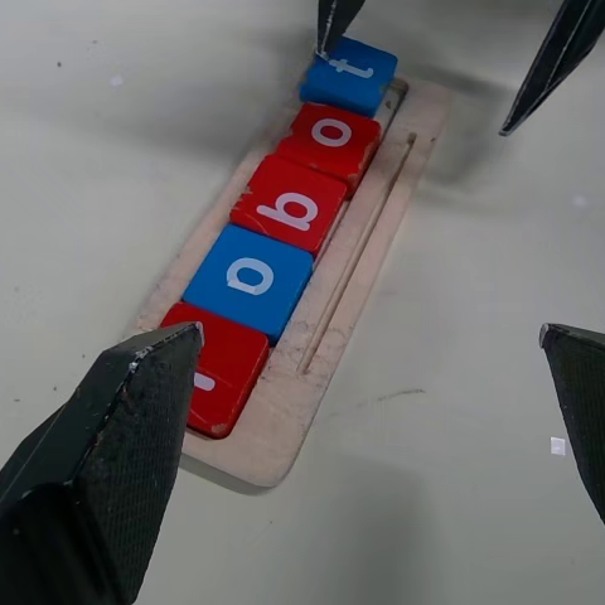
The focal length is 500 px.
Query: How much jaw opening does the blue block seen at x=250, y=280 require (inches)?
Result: 1.2 inches.
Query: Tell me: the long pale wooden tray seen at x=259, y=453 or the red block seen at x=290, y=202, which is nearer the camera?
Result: The long pale wooden tray.
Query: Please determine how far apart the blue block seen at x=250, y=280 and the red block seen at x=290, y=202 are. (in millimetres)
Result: 31 millimetres.
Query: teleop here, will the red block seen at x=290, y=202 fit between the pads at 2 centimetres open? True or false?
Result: False.
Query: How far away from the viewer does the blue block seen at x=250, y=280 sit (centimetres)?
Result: 15.0 centimetres.
